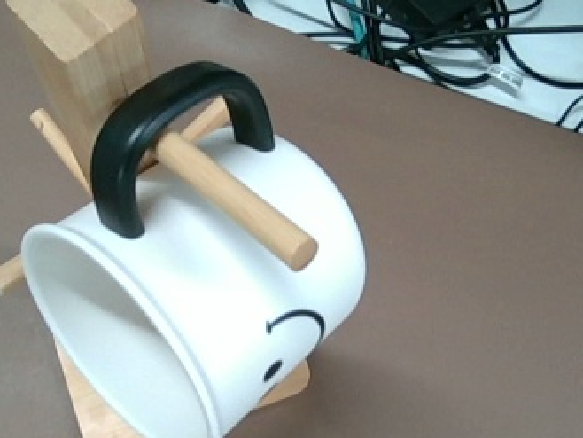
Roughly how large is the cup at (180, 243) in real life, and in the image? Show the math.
True size ≈ 9.3 cm
Edges: (93, 160), (301, 360)
Size in pixels = √((301 - 93)² + (360 - 160)²) = 289 px
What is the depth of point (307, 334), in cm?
22.9
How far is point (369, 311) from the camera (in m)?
0.512
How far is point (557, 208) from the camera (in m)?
0.548
